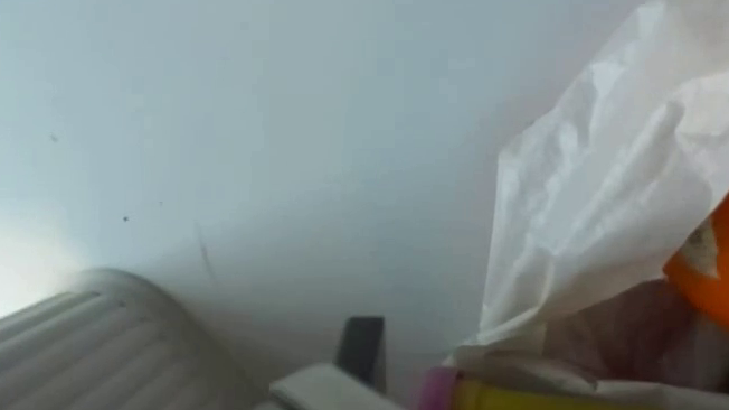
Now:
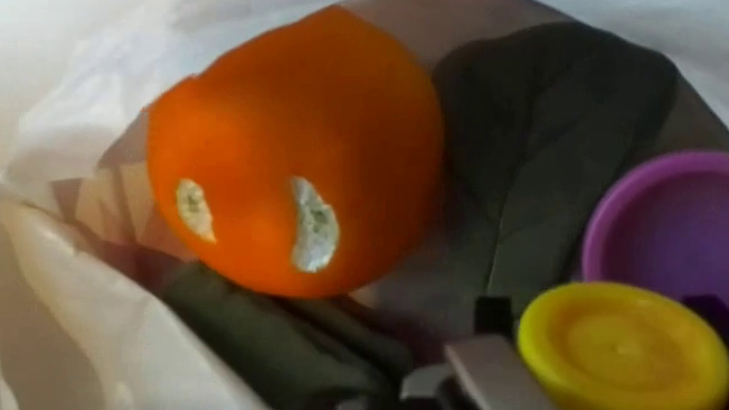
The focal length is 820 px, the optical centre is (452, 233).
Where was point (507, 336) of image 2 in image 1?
on the gripper
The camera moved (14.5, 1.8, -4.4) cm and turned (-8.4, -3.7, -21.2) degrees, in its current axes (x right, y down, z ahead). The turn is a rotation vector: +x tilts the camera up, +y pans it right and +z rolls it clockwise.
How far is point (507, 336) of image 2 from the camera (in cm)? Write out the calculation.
In image 1: it moves with the camera, so can't triangulate
Depth ≈ 14.6 cm
